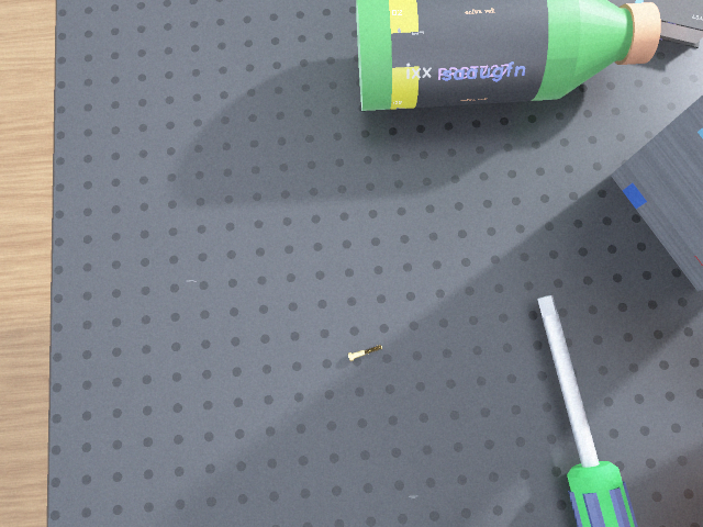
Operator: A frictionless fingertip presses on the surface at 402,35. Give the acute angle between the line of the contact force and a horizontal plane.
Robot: Roughly 69°.
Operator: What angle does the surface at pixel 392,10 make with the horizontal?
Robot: Roughly 3°.
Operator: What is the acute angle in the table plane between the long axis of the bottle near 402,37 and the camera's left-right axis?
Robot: Roughly 3°.
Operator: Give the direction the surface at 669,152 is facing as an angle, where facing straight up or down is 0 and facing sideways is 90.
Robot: Roughly 90°.
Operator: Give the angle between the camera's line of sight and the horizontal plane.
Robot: Roughly 78°.
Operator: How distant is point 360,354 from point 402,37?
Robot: Roughly 15.8 centimetres.
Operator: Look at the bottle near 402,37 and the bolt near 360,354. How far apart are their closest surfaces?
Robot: Roughly 12.4 centimetres.
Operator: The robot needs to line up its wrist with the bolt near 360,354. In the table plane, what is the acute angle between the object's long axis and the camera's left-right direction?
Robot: Roughly 18°.
